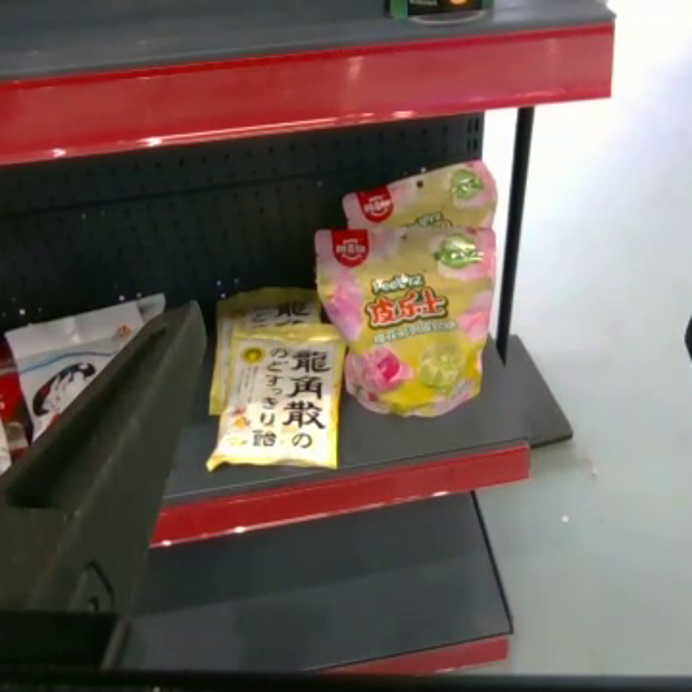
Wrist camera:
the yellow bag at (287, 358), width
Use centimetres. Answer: About 12.2 centimetres
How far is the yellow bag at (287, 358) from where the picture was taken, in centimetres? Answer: About 71.9 centimetres
